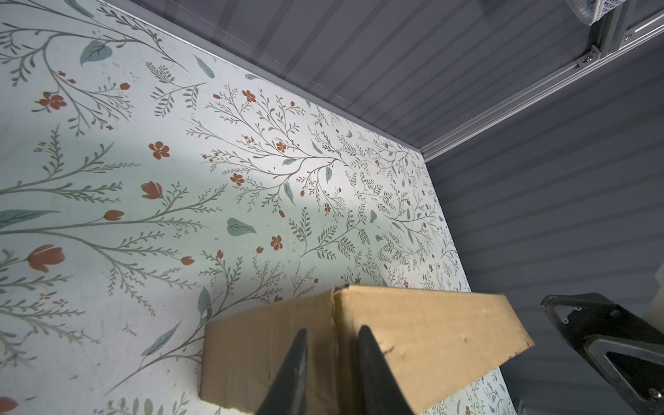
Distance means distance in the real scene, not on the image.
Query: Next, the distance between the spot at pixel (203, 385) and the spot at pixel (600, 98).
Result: 90.8 cm
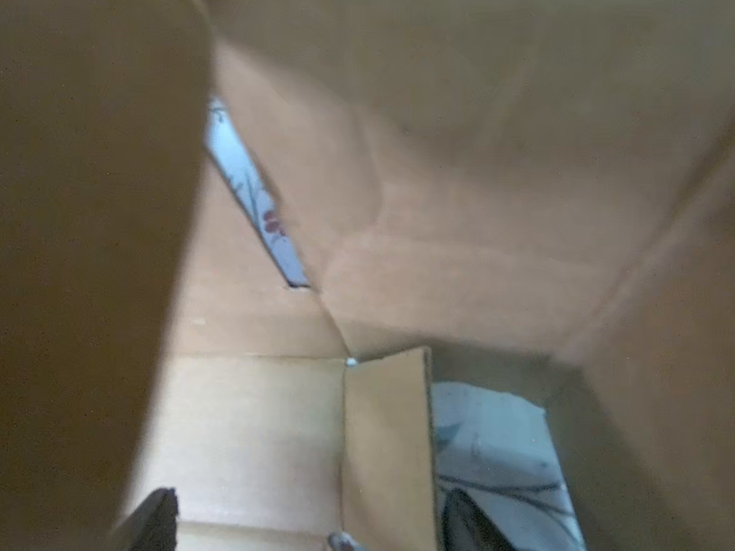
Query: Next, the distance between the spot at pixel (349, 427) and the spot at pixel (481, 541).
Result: 5.6 cm
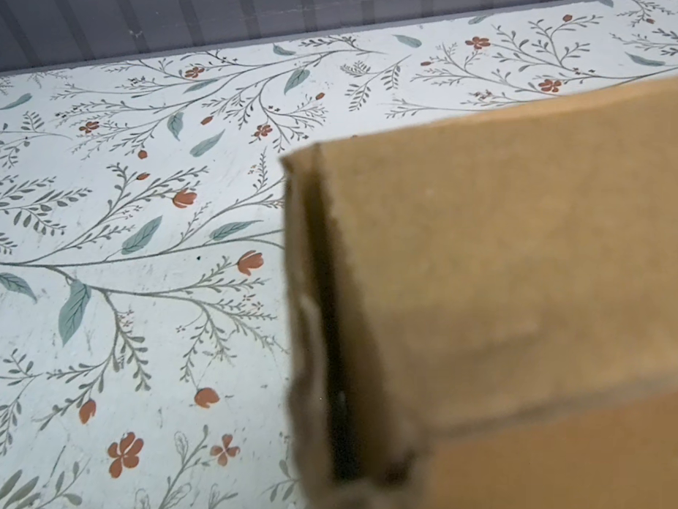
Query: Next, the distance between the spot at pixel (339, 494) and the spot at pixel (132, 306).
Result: 22.8 cm
